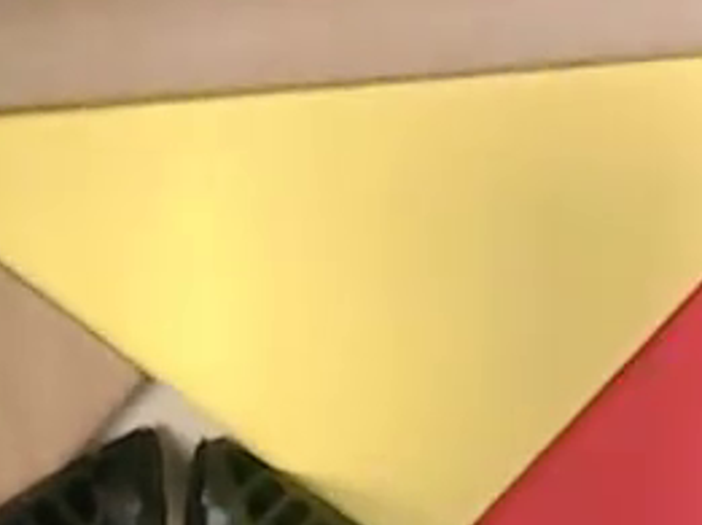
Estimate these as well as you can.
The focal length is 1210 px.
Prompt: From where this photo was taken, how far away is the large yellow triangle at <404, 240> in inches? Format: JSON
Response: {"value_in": 4.6}

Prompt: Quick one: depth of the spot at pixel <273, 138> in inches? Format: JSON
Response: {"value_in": 4.3}

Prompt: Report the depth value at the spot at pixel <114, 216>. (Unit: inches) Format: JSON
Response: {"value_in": 4.3}

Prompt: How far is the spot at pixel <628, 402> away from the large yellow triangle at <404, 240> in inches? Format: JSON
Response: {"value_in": 1.2}

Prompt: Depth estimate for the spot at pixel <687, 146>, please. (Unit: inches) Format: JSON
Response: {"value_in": 4.7}

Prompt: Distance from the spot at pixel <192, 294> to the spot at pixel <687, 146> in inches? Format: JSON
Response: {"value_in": 2.0}

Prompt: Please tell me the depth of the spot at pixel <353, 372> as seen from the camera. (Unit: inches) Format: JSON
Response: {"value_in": 4.7}

